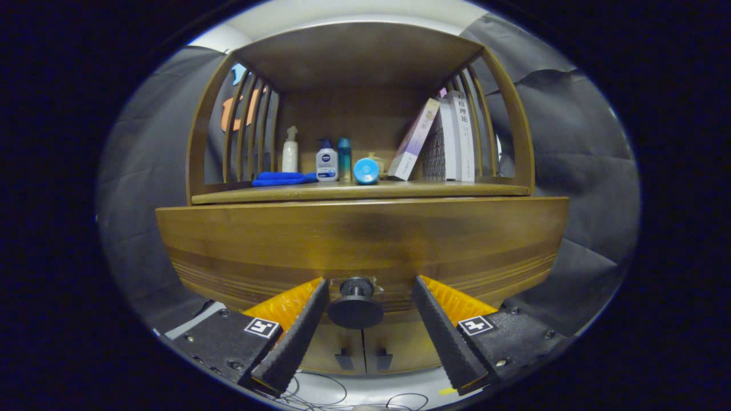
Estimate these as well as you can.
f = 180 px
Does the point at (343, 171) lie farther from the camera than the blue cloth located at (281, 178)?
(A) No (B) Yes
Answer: (B) Yes
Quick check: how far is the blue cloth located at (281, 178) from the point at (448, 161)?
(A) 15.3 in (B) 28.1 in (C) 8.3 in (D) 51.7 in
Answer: (A) 15.3 in
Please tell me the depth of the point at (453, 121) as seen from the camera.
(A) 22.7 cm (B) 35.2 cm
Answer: (B) 35.2 cm
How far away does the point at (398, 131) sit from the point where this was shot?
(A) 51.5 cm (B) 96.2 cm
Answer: (A) 51.5 cm
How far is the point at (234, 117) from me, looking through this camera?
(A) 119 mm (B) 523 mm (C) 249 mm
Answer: (C) 249 mm
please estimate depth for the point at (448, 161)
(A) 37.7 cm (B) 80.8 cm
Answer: (A) 37.7 cm
